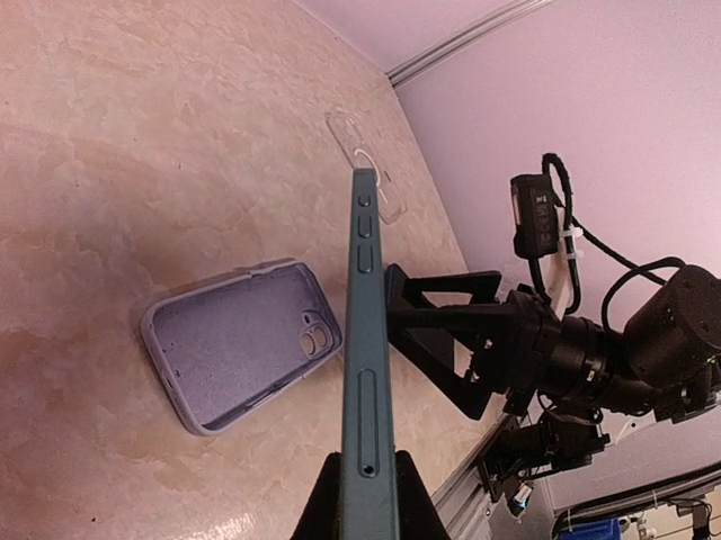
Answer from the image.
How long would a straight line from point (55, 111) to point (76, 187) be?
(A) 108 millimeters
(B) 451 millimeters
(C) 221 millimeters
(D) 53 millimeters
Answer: D
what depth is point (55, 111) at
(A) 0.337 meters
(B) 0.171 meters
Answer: B
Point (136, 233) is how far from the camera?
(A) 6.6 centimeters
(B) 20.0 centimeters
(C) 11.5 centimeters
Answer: B
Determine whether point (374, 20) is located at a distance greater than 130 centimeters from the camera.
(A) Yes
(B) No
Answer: B
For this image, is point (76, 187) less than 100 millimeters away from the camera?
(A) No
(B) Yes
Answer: A
